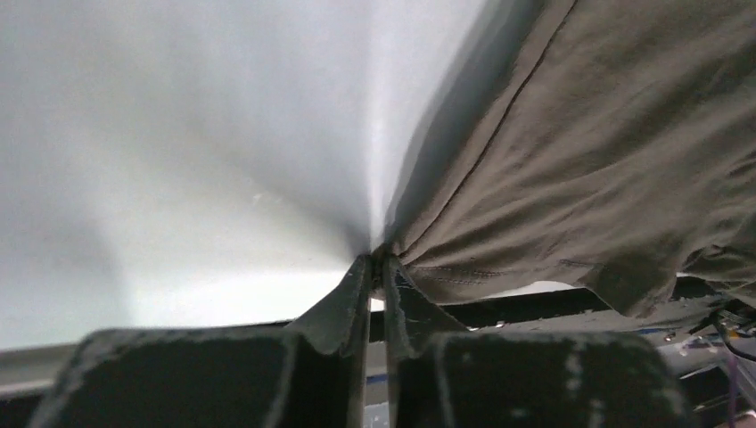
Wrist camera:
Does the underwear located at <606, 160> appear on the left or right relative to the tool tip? right
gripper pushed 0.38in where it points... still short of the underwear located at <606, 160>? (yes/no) yes
